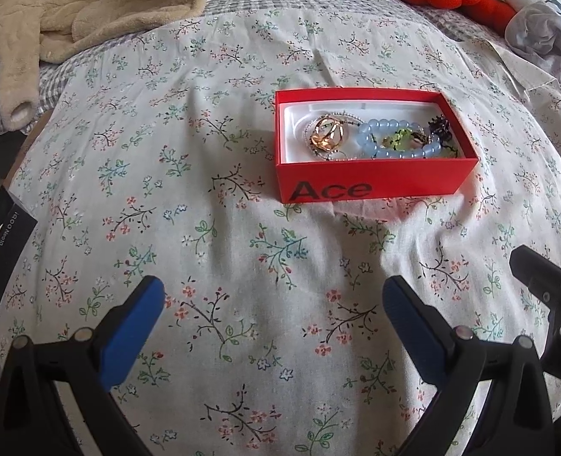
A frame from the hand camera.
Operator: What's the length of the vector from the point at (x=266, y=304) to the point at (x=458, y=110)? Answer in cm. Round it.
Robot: about 34cm
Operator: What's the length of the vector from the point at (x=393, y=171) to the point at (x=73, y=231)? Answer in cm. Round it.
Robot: about 32cm
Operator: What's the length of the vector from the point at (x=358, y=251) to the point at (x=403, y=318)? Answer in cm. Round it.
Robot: about 12cm
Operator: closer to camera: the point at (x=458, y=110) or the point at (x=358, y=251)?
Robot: the point at (x=358, y=251)
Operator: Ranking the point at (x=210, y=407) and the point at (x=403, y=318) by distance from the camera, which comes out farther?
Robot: the point at (x=210, y=407)
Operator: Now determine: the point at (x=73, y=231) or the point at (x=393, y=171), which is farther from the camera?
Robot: the point at (x=73, y=231)
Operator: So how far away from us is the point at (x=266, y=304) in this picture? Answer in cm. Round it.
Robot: about 20cm
